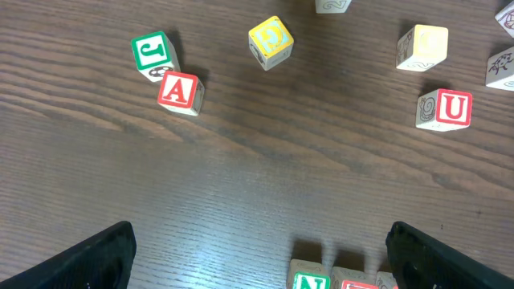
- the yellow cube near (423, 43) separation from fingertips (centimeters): 23.0
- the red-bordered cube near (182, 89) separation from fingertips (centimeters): 16.4
